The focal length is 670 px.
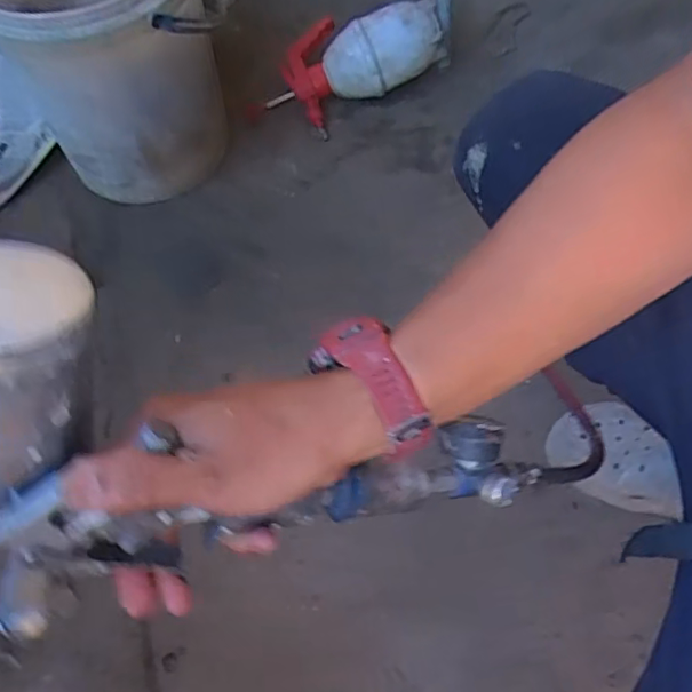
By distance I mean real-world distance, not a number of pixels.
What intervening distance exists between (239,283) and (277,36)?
1.603 ft

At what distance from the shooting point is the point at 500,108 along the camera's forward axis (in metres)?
0.517

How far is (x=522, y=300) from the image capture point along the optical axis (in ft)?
1.079

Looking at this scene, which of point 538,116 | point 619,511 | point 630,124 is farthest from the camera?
point 619,511

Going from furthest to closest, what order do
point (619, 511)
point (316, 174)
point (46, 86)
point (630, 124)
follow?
1. point (316, 174)
2. point (46, 86)
3. point (619, 511)
4. point (630, 124)

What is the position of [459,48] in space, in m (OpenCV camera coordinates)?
(0.180, -0.472, 1.113)

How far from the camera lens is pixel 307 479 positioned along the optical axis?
0.304m

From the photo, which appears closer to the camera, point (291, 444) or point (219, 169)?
point (291, 444)

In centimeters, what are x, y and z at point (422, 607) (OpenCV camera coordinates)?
(8.5, 29.1, 72.5)

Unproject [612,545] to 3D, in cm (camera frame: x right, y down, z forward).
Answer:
(29.5, 22.1, 73.1)

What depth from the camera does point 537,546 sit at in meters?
0.740

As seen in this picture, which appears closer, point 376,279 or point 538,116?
point 538,116

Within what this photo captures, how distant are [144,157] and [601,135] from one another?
2.412ft

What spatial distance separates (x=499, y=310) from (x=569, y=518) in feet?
1.641

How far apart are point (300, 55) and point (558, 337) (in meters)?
0.860

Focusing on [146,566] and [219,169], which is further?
[219,169]

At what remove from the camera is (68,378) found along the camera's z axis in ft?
0.921

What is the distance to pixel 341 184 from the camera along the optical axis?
1.025 metres

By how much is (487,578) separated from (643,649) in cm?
16.8

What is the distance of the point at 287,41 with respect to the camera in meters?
1.149

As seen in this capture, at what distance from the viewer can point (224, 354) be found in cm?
89.2

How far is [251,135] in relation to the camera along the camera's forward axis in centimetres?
105.6

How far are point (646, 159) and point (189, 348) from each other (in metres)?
0.670
